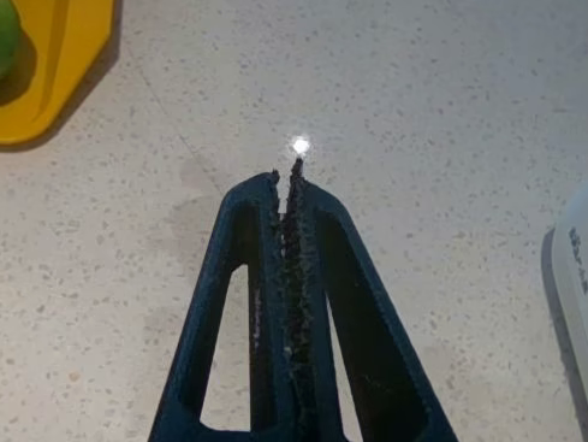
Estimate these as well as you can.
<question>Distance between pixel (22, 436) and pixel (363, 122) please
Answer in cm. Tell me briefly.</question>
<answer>About 24.3 centimetres, straight-line.</answer>
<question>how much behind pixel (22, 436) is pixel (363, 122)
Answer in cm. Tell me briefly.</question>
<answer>My estimate is 11.6 centimetres.</answer>
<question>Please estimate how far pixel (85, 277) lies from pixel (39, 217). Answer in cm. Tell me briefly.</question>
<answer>Close to 4.2 centimetres.</answer>
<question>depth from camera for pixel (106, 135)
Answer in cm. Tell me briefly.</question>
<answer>The depth is 41.1 centimetres.</answer>
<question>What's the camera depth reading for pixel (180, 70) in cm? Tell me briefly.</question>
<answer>Its depth is about 44.1 centimetres.</answer>
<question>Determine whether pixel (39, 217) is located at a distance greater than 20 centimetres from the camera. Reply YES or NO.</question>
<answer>YES</answer>
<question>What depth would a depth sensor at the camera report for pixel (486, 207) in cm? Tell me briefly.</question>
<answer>Estimated at 42.1 centimetres.</answer>
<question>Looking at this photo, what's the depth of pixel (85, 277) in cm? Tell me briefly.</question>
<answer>It's about 36.7 centimetres away.</answer>
